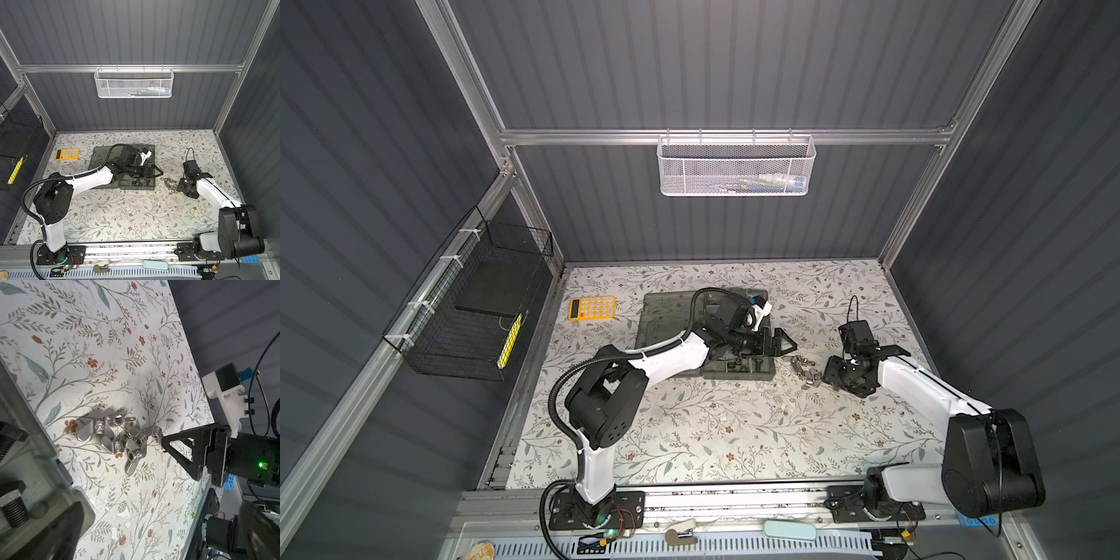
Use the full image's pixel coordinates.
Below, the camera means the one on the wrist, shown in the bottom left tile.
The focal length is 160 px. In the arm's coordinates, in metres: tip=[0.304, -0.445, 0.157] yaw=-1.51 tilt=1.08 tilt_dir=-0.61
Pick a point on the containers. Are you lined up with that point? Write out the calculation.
Containers: at (32, 416)
Where the gripper would land, going straight down: (68, 493)
Gap right in the picture ≈ -0.055 m
Gap up in the picture ≈ 0.060 m
Picture right, in the arm's axes = (cos(yaw), sin(yaw)) = (cos(-1.51), sin(-1.51)) = (0.061, -0.998)
Picture up, in the arm's axes = (-sin(yaw), cos(yaw)) = (0.998, 0.061)
Move = gap right · picture right + gap up · picture up = -0.055 · (0.061, -0.998) + 0.060 · (0.998, 0.061) = (0.057, 0.059) m
New position = tip + move = (0.304, -0.445) + (0.057, 0.059) = (0.361, -0.386) m
Distance to move = √(0.057² + 0.059²) = 0.082 m
Lined up (within 0.02 m)? 0.082 ≥ 0.02, so no
